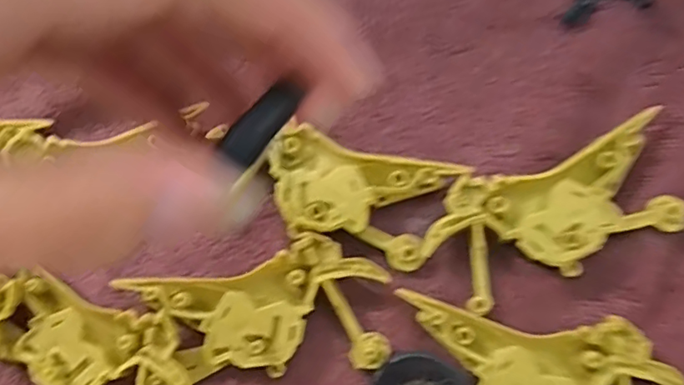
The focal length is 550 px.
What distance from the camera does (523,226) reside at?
22.1 centimetres

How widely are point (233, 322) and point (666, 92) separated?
8.08 inches

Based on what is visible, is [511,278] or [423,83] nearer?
[511,278]

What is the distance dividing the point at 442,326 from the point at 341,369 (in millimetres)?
44

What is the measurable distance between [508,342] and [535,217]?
0.050 m

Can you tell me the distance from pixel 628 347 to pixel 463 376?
62 millimetres

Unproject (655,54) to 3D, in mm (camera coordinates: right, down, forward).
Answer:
(137, -60, 242)

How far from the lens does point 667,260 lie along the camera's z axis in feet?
0.721

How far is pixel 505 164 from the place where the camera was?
0.774ft

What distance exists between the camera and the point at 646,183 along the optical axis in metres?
0.225

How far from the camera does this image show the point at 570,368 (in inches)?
8.46

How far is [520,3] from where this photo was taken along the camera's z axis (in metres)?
0.254

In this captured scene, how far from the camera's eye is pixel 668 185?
22.3cm

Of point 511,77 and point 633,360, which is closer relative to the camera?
point 633,360

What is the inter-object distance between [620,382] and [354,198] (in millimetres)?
121

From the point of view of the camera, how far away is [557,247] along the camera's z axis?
21.6 cm

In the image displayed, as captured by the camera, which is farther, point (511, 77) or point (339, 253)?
point (511, 77)

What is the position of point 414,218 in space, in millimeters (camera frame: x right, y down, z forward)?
(31, 11, 234)

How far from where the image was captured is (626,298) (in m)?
0.217

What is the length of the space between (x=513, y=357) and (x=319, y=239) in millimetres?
87

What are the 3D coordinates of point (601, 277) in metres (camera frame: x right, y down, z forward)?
(0.103, 0.034, 0.219)
